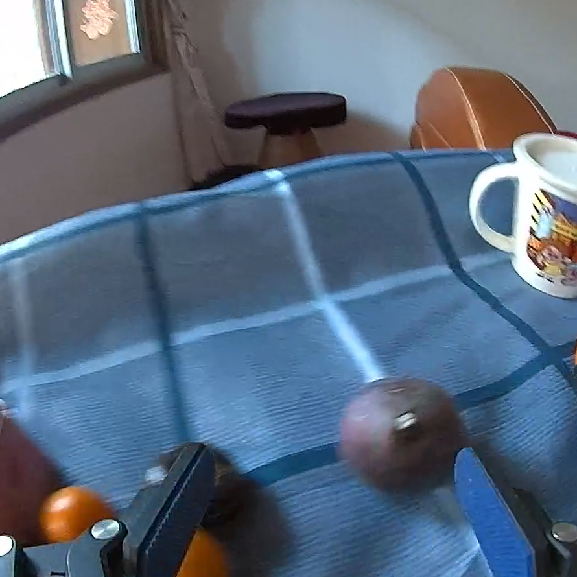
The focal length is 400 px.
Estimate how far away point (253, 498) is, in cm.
15.9
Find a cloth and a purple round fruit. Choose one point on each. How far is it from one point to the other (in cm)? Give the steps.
Cloth: at (229, 316), depth ≈ 24.4 cm
Purple round fruit: at (402, 430), depth ≈ 13.5 cm
Offset in the image plane ≈ 10.0 cm
Depth offset = 24.4 - 13.5 = 10.9 cm
Total distance = √(offset in the image plane² + depth offset²) = √(10.0² + 10.9²) = 14.8 cm
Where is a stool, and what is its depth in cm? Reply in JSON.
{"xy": [287, 117], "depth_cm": 163.2}
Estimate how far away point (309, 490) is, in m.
0.162
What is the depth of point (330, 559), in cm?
14.0
